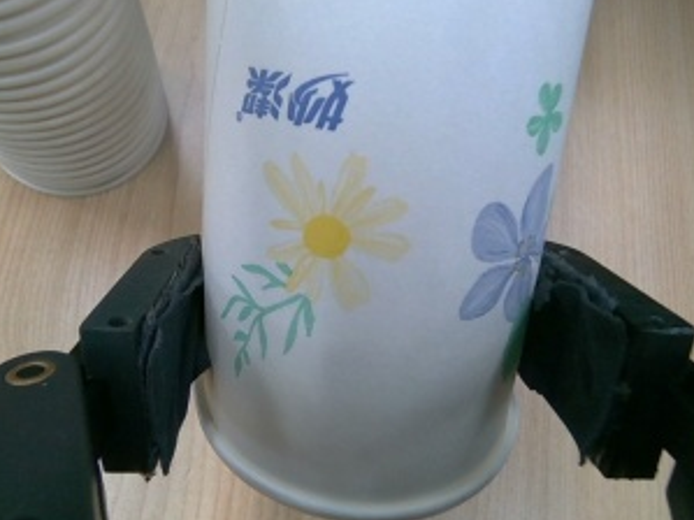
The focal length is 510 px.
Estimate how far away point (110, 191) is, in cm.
20.2
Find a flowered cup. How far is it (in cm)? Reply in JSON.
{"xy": [391, 98], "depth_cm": 6.2}
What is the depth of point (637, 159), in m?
0.23
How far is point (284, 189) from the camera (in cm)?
7.0
